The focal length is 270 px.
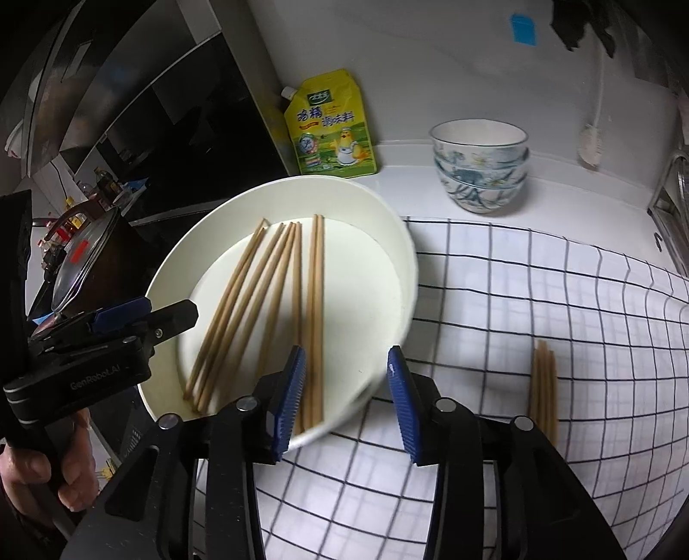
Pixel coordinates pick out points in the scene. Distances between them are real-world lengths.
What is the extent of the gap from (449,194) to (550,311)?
181 millimetres

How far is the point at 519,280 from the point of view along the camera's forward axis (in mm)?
230

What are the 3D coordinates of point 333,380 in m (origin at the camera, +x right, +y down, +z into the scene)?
(-0.010, 0.069, 0.204)

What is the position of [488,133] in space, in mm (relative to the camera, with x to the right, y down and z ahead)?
(179, -202, 253)

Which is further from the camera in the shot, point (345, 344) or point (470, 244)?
point (470, 244)

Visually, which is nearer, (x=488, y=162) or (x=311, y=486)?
(x=311, y=486)

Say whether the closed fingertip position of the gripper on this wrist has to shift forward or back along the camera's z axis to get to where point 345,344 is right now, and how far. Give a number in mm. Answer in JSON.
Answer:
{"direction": "forward", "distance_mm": 90}

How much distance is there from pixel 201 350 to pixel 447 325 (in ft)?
0.820

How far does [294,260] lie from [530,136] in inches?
14.99

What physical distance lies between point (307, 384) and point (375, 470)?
9.1 cm

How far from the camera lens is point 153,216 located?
1.868ft

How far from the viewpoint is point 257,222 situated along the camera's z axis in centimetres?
32.4

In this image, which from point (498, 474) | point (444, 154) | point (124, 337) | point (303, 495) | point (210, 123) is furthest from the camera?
point (210, 123)

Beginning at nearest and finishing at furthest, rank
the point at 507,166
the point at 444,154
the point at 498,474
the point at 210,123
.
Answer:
the point at 498,474 < the point at 507,166 < the point at 444,154 < the point at 210,123

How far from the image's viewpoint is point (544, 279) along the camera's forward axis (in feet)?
0.726

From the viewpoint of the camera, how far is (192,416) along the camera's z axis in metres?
0.202

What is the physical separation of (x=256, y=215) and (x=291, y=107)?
0.619 ft

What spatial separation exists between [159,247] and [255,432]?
0.440 m

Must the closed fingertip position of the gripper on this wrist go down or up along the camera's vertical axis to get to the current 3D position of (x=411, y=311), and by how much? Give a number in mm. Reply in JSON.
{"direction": "up", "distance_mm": 26}

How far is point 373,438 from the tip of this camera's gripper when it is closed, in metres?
0.104

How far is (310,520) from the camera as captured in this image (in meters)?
0.159

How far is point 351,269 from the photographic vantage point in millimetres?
261

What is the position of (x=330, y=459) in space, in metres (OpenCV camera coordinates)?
(-0.013, 0.137, 0.189)

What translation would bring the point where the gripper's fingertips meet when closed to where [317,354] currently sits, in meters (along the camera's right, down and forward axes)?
(-0.025, 0.014, 0.087)

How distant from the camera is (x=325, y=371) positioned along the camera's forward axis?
210 mm

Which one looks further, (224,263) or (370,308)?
(224,263)

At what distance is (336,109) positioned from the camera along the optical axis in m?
0.322
